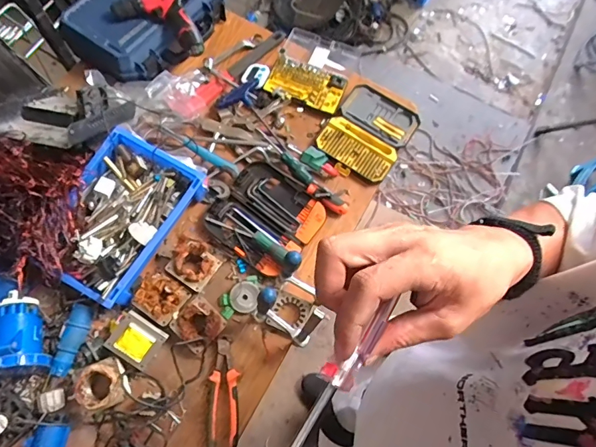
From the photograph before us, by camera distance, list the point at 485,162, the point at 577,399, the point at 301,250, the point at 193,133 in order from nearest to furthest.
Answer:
1. the point at 577,399
2. the point at 301,250
3. the point at 193,133
4. the point at 485,162

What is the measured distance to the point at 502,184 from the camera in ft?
6.583

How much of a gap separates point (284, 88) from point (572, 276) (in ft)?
2.748

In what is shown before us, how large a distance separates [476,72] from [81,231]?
7.924ft

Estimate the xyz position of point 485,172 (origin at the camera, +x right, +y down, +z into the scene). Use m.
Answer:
(0.929, -0.252, 2.016)

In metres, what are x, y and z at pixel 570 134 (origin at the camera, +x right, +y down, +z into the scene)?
(1.388, -0.452, 2.073)

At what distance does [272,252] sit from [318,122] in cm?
37.7

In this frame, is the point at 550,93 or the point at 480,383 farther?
the point at 550,93

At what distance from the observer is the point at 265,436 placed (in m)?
1.383

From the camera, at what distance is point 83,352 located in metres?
0.746

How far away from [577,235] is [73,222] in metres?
0.798

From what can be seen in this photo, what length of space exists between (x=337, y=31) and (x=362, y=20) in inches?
5.65

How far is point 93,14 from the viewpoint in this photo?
968mm

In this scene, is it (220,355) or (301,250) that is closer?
(220,355)

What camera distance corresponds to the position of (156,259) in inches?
33.63

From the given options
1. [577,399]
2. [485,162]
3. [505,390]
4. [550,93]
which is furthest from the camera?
[550,93]

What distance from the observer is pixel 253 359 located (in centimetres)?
80.3

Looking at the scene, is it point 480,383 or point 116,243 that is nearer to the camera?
point 480,383

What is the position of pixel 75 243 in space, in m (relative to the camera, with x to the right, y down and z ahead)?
(-0.423, 0.038, 0.773)

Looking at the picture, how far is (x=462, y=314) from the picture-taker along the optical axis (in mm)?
242

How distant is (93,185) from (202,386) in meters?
0.452

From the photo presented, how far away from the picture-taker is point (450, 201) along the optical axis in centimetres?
185.7

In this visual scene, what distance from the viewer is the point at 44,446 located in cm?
69.2
